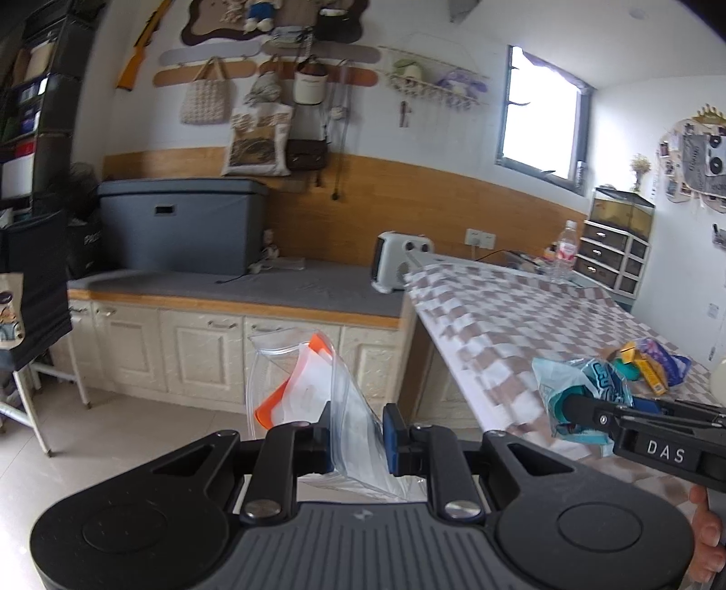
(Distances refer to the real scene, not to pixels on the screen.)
distant one of the point at (245, 292), the point at (408, 465): The point at (245, 292).
distance the point at (245, 292) to the point at (408, 465): 1130 mm.
the point at (311, 290) camera distance: 1238 mm.
closer: the point at (636, 216) or the point at (500, 115): The point at (636, 216).
greater camera distance (the point at (561, 326), the point at (533, 123)): The point at (533, 123).
